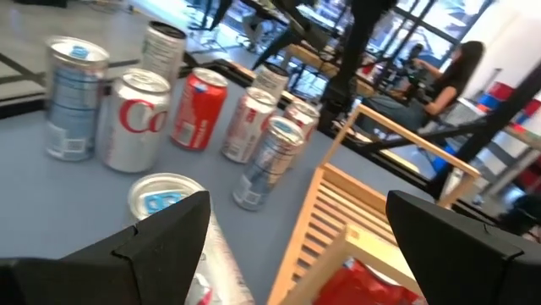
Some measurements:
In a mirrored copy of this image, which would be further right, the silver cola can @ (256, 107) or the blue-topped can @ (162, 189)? the blue-topped can
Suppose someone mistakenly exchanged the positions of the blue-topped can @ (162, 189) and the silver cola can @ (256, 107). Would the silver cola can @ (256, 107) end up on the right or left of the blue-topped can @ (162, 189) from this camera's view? left
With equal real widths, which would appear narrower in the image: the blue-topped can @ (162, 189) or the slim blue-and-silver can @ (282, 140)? the slim blue-and-silver can
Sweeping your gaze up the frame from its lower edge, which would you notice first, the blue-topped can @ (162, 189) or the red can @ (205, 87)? the blue-topped can
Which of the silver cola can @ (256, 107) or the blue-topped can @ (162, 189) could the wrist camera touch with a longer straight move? the silver cola can
